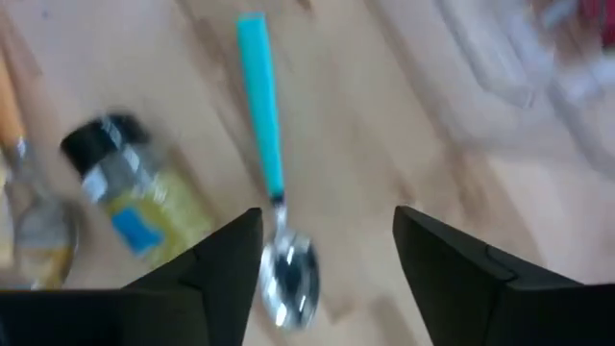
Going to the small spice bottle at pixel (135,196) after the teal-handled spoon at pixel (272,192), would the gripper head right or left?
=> left
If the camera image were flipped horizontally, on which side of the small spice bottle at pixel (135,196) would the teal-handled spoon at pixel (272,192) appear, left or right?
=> left
